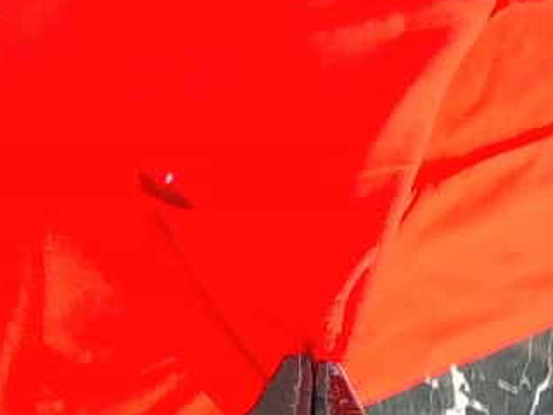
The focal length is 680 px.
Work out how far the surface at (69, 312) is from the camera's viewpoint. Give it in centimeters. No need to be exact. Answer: 29 cm.
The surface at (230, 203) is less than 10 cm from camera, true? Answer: No.
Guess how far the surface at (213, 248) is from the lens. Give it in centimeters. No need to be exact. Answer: 30 cm.
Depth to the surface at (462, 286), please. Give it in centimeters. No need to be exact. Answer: 36 cm.
